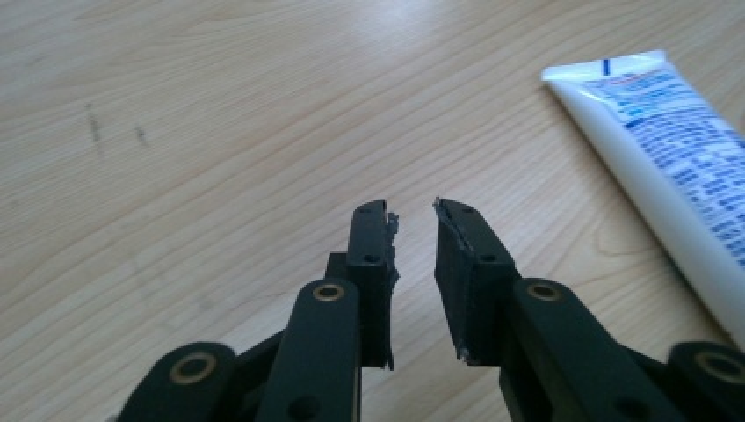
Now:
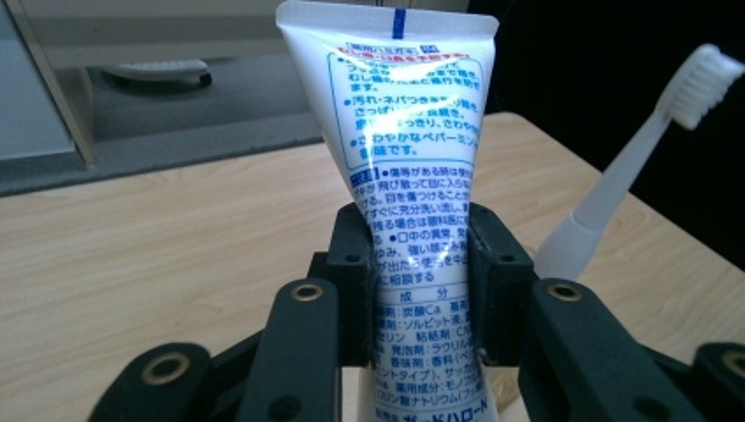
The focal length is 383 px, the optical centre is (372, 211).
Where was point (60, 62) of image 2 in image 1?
out of view
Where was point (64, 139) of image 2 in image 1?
out of view
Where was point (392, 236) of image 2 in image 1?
moved
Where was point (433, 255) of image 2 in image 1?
moved
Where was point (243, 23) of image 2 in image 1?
out of view
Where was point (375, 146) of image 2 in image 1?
moved
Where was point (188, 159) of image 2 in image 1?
out of view
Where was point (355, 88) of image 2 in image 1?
moved
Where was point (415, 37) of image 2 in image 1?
moved
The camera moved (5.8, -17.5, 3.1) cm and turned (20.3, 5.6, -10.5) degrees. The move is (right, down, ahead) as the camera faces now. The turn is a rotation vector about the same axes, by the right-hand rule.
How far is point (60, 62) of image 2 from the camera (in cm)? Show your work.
Match in image 1: out of view, so can't triangulate
Depth ≈ 102.4 cm
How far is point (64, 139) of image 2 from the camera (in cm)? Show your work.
Match in image 1: out of view, so can't triangulate
Depth ≈ 112.5 cm
